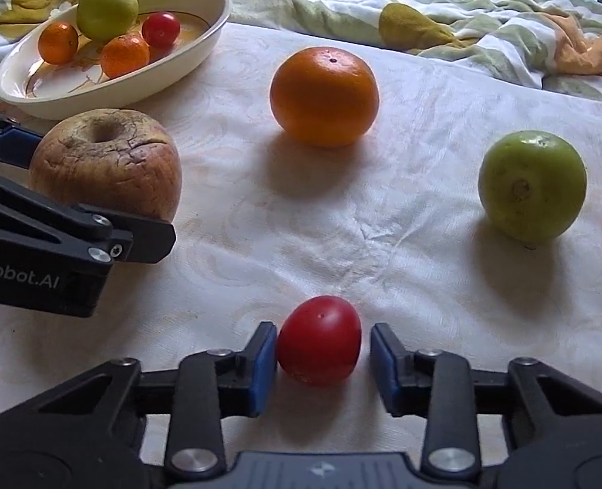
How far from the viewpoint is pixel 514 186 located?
16.9 centimetres

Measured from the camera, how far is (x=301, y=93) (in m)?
0.207

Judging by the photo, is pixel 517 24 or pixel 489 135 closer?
pixel 489 135

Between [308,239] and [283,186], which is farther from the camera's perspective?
[283,186]

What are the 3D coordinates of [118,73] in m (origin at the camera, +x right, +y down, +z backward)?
(-0.125, -0.114, -0.263)

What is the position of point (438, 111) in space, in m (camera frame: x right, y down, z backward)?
(0.083, -0.081, -0.247)

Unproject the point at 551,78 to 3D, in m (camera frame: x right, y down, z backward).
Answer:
(0.415, -0.275, -0.605)

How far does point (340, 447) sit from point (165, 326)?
8.4 centimetres

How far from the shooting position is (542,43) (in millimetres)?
579

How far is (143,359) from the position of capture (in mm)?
163

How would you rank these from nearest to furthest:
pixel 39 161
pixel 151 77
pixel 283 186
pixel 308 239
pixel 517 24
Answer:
pixel 39 161 < pixel 308 239 < pixel 283 186 < pixel 151 77 < pixel 517 24

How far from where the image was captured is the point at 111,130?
0.166 m

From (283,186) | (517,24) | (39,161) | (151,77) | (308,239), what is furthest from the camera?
(517,24)

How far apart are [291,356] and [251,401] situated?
0.036 m

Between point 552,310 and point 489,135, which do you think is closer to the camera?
point 552,310

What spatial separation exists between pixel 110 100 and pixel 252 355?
0.202 metres

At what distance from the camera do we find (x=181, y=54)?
242 millimetres

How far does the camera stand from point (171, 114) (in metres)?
0.257

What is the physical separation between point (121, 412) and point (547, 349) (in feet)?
0.520

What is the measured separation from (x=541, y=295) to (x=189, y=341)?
150 mm

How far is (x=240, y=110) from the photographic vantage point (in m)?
0.255

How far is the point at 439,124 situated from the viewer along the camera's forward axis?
239 millimetres

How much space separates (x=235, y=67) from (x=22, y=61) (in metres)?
0.190
